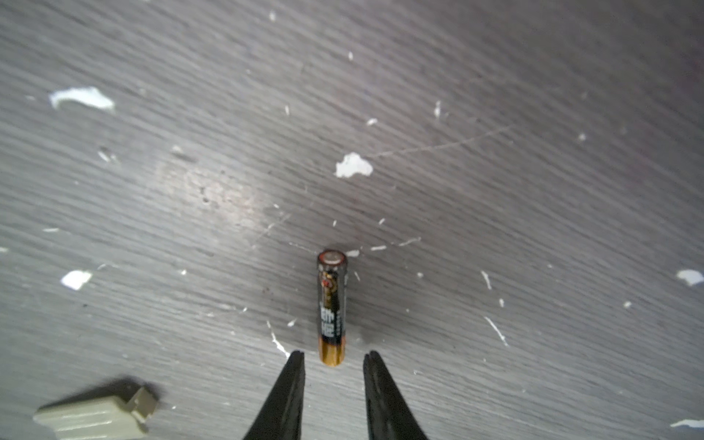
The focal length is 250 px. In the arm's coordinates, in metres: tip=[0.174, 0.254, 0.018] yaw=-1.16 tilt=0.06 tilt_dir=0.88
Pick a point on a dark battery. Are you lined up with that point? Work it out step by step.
Dark battery: pixel (330, 308)
Going straight down, the gripper lands at: (333, 358)
Gap right in the image ≈ 0.000 m
Gap up in the image ≈ 0.024 m
Image right, in the arm's axes = (cos(yaw), sin(yaw)) = (cos(-1.16), sin(-1.16)) = (0.399, -0.917)
Image up, in the arm's axes = (-sin(yaw), cos(yaw)) = (0.917, 0.399)
Move = gap right * image right + gap up * image up = 0.000 * (0.399, -0.917) + 0.024 * (0.917, 0.399) = (0.022, 0.010) m
Target = tip + move = (0.174, 0.254) + (0.022, 0.010) = (0.196, 0.264) m
Distance to move = sqrt(0.022^2 + 0.010^2) = 0.024 m
Lined up (within 0.02 m)? 0.024 >= 0.02, so no
